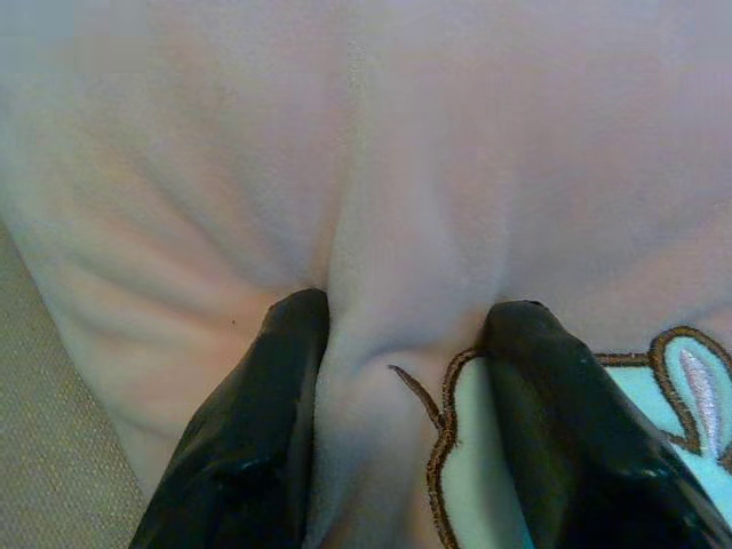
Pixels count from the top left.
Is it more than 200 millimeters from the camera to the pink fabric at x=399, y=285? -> no
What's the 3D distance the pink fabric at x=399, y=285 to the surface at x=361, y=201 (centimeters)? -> 1.7 centimeters
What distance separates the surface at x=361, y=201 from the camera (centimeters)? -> 8.7 centimeters
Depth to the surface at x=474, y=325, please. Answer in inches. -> 3.8 inches
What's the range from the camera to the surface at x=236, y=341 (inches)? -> 4.0 inches
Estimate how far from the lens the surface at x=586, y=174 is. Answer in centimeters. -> 9.4 centimeters
